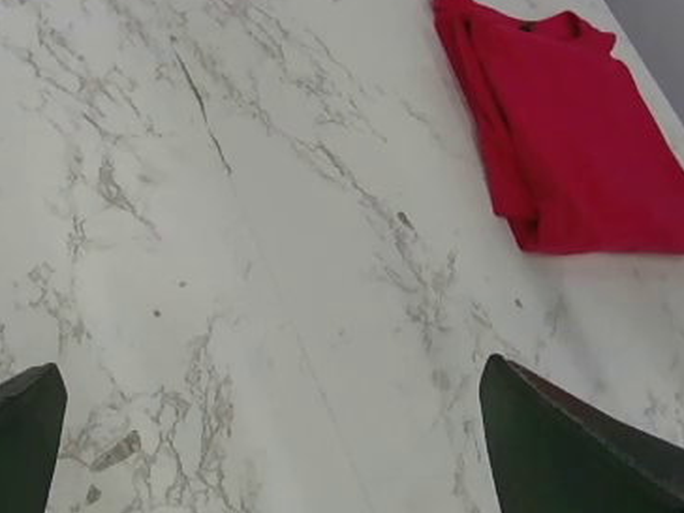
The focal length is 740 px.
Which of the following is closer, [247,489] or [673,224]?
[247,489]

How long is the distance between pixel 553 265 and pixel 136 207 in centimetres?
30.0

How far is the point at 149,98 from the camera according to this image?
0.41 metres

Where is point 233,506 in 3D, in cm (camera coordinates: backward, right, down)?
(-32.5, -4.9, 11.3)

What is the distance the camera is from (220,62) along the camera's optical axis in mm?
456

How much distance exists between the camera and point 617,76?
2.117ft

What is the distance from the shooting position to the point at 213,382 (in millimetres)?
350

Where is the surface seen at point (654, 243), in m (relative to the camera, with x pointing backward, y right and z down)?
(-0.566, 0.230, -0.009)

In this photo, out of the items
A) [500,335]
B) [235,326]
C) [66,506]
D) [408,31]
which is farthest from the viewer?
[408,31]

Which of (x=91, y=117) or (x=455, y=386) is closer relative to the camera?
(x=91, y=117)

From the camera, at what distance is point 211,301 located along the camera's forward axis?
0.37 m

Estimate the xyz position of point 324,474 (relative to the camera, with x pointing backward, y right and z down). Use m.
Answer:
(-0.358, -0.009, 0.107)

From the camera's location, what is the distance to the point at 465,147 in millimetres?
543

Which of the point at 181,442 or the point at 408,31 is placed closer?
the point at 181,442

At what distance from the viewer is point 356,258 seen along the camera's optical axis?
436mm

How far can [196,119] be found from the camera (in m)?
0.42

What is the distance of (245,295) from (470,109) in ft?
0.88

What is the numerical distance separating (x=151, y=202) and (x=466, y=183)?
236mm

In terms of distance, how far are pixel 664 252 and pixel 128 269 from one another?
0.42 meters

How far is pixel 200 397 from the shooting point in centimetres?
34.2

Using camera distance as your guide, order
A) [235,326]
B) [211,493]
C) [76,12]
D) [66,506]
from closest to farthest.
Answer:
[66,506]
[211,493]
[235,326]
[76,12]

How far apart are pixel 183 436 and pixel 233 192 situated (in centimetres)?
14.5

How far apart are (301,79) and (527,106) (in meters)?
0.17
